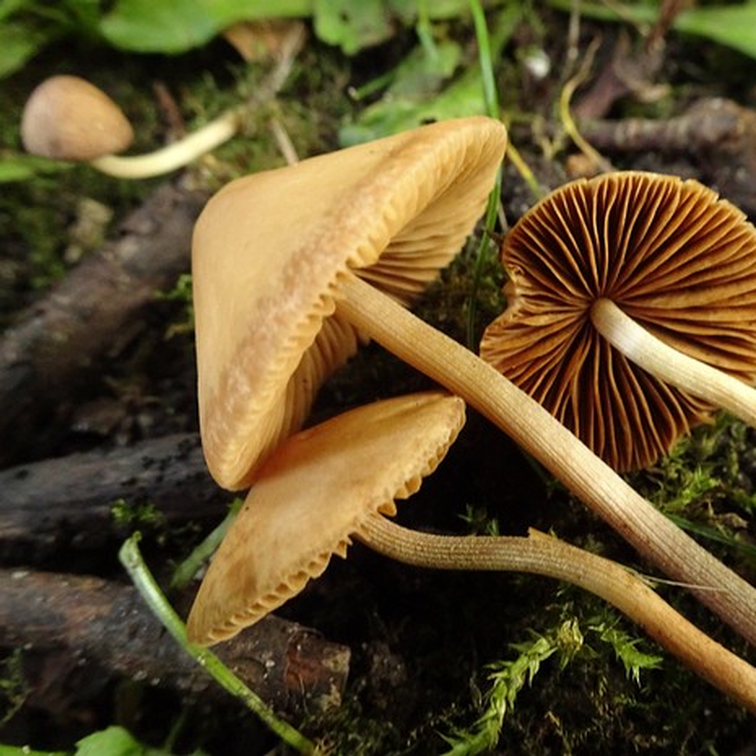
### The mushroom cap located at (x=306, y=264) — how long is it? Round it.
1 inch

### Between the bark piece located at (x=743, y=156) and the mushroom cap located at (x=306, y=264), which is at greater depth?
the bark piece

